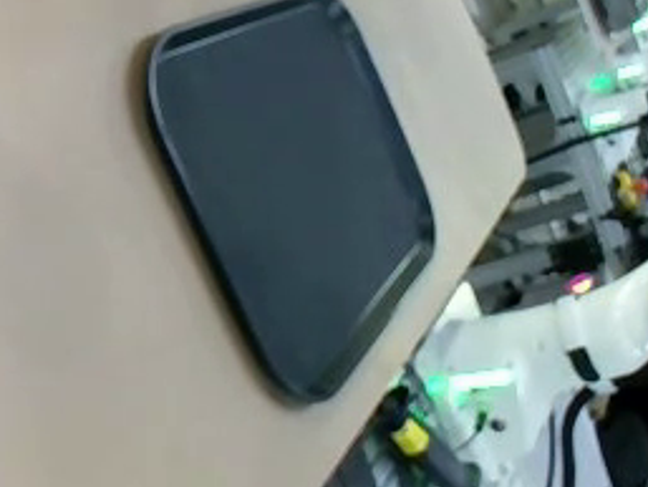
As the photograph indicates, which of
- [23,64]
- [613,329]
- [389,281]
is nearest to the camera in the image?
[23,64]

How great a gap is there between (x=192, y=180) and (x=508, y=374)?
607 mm

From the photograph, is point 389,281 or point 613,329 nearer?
point 389,281

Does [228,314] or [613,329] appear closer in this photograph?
[228,314]

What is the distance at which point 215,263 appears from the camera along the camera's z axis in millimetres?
550

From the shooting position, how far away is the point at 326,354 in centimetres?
60.9

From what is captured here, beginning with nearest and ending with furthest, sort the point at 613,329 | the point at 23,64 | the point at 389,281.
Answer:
the point at 23,64 < the point at 389,281 < the point at 613,329

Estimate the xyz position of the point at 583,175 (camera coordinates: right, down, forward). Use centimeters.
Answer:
(76.7, -19.8, 262.6)

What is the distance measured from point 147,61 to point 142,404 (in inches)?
8.42

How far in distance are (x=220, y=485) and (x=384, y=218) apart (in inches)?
10.97

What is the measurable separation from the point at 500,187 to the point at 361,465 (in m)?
0.345

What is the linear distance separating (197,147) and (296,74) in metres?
0.153

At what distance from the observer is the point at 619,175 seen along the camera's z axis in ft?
8.572

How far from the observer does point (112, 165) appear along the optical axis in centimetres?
53.8

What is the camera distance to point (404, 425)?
0.923 metres

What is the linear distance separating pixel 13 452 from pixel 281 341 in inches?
8.09

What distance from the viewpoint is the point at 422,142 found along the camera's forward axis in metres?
0.849

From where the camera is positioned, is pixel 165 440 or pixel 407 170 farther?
pixel 407 170

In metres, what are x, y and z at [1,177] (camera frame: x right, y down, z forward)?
(-0.169, -0.033, 0.459)

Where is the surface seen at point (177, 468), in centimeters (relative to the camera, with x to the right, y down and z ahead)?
(-8.5, 13.1, 52.0)

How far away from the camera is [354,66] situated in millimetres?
769

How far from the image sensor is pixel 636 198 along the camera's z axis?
2.619 meters

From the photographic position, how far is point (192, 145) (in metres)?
0.552
